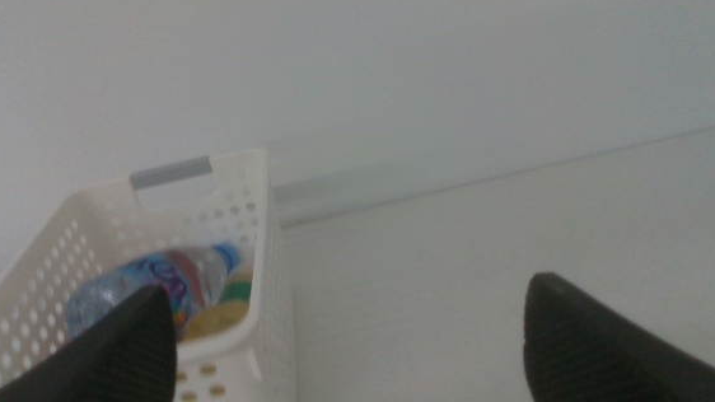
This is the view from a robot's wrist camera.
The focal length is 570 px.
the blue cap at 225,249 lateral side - Left
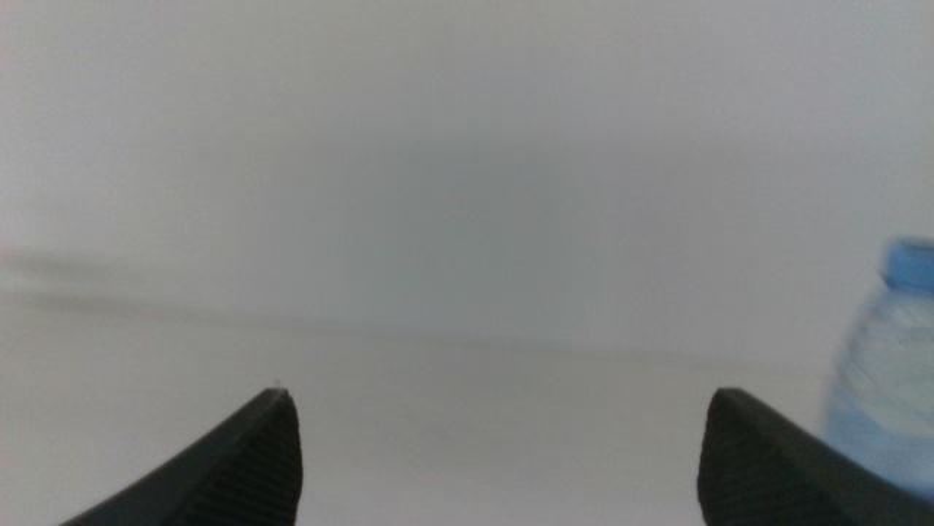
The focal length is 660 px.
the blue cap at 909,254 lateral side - Right
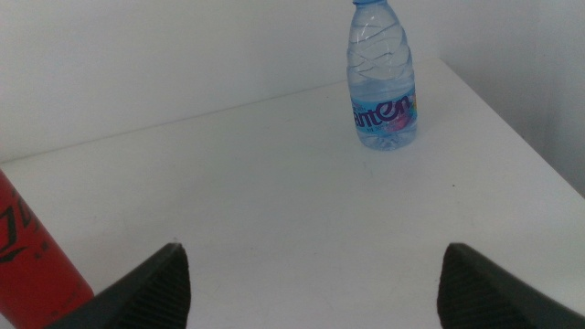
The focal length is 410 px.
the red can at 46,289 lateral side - Left
